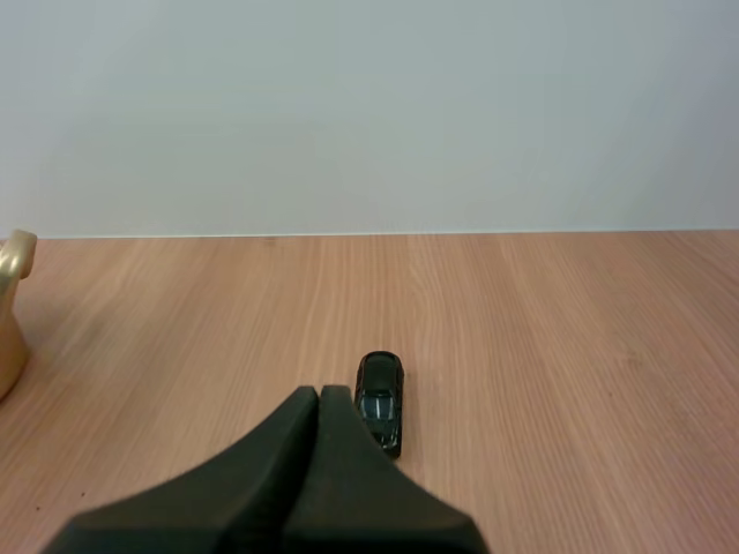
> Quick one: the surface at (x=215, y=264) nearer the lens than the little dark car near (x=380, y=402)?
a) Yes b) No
b
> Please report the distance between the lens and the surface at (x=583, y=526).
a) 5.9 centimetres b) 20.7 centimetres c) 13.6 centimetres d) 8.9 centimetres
b
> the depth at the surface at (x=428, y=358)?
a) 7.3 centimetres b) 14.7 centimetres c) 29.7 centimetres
c
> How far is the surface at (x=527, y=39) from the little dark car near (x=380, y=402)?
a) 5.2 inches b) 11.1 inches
b
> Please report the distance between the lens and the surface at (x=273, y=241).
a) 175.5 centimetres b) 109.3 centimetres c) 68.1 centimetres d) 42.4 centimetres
d
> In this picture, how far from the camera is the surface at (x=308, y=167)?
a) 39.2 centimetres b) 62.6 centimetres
a
